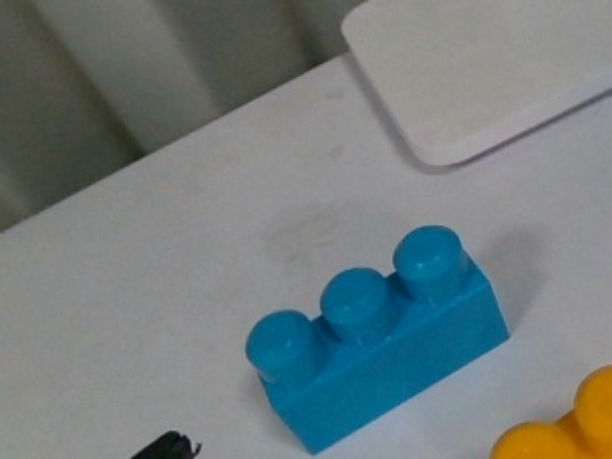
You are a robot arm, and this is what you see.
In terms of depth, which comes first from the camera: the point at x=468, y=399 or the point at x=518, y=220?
point at x=468, y=399
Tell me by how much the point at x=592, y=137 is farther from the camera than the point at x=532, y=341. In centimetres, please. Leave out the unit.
7.1
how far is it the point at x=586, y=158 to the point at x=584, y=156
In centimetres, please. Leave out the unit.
0.2
